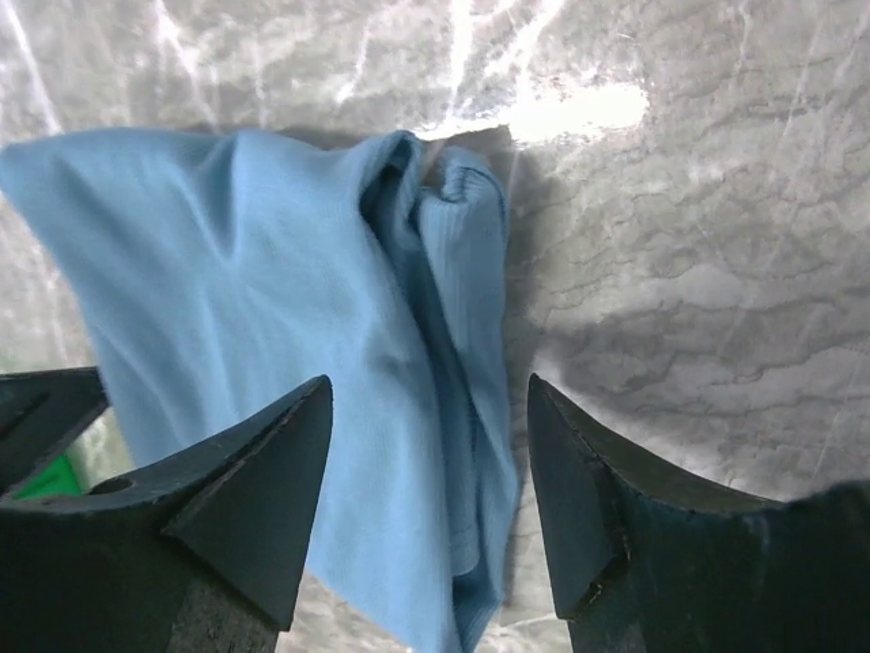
the cloth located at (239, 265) from gripper fingertips:
82 mm
